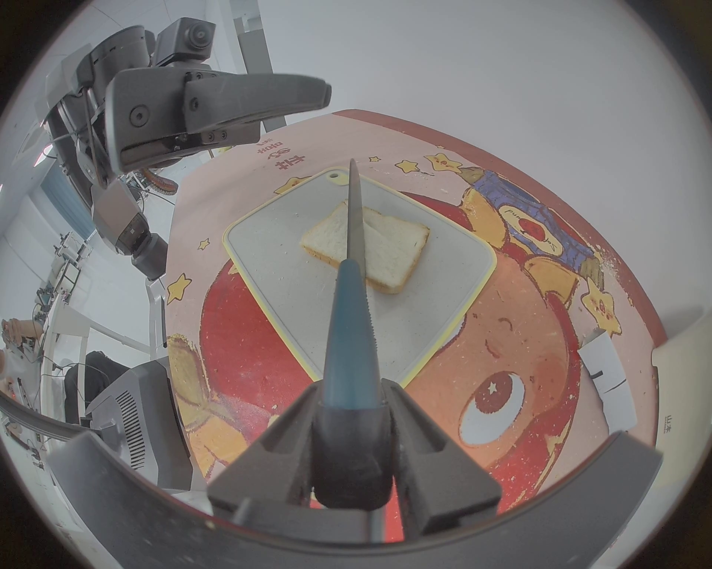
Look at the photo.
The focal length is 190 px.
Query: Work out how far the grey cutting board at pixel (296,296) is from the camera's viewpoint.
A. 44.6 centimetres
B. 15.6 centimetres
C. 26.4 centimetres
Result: B. 15.6 centimetres
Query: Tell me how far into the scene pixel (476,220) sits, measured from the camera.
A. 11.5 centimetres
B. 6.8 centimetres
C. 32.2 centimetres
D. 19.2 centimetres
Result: D. 19.2 centimetres
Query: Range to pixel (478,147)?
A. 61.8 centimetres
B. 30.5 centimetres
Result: B. 30.5 centimetres
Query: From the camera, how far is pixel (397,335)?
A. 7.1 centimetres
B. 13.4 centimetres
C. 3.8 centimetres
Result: B. 13.4 centimetres
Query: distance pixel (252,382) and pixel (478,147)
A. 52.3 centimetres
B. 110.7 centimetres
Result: A. 52.3 centimetres
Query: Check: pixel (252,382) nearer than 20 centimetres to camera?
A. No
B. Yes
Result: B. Yes
